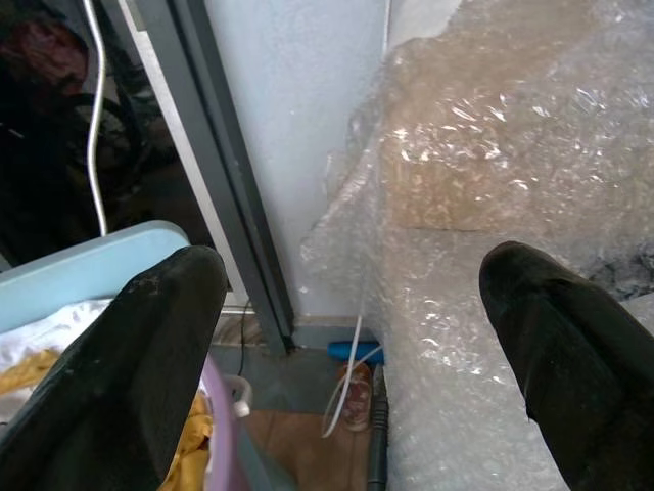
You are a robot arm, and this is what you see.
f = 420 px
(1) Tell me how far into the scene the spot at pixel column 403, row 95 sits, measured from the camera.
Solution: About 14.8 centimeters.
(2) Where along the depth axis is the spot at pixel column 571, row 223, counting from the camera?
Solution: About 14.1 centimeters.
(3) How far does the camera sit from the spot at pixel column 105, row 254?
Solution: About 42.6 centimeters.
(4) The spot at pixel column 466, row 191 closer than 10 centimeters to the lens?
Solution: Nope.
